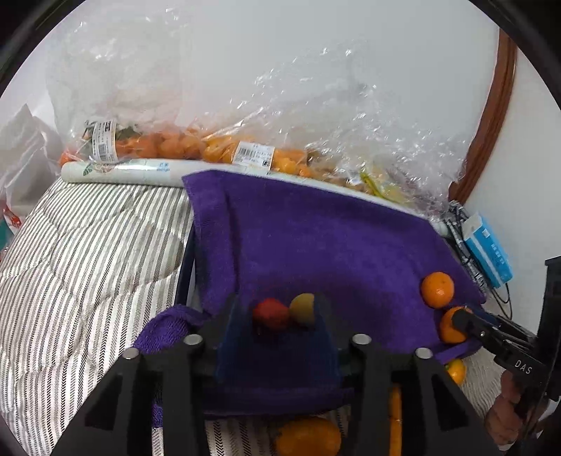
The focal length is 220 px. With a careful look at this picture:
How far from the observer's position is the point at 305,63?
8.91 inches

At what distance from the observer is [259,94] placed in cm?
26.5

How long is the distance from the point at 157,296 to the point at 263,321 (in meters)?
0.08

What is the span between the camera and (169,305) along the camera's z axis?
0.457 ft

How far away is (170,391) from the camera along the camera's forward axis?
1.77 inches

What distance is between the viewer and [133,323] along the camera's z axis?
0.392 feet

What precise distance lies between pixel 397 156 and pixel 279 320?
35.7 cm

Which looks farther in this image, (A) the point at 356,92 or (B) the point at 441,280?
(A) the point at 356,92

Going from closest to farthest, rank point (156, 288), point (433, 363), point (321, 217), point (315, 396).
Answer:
point (433, 363), point (315, 396), point (156, 288), point (321, 217)

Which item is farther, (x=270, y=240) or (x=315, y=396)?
(x=270, y=240)

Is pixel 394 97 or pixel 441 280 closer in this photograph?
pixel 441 280

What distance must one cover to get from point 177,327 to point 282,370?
73mm

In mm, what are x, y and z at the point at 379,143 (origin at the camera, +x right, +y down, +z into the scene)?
(180, -175, 317)

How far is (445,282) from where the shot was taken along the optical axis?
18.4cm

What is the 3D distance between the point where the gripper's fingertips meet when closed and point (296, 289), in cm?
4.7

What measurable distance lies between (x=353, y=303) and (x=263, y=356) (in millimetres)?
94

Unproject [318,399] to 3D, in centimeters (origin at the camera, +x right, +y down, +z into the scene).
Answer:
(2.1, 8.0, 8.8)

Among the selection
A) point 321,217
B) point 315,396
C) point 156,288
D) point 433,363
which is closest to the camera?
point 433,363

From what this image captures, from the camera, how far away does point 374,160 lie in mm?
318

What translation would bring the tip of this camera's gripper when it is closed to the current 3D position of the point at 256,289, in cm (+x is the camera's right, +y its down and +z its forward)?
(-1.5, 0.1, 3.4)

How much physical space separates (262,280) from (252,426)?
0.11m

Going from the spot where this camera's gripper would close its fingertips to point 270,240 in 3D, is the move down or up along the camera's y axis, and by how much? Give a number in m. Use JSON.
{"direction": "up", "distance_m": 0.037}

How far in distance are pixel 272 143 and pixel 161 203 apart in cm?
19.0

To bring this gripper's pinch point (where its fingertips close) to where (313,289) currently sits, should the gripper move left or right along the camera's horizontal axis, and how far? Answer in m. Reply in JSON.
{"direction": "right", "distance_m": 0.031}

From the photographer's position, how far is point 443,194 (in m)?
0.28

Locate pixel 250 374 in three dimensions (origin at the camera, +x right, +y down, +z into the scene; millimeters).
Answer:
(-17, 81, 115)

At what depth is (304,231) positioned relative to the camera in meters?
0.23
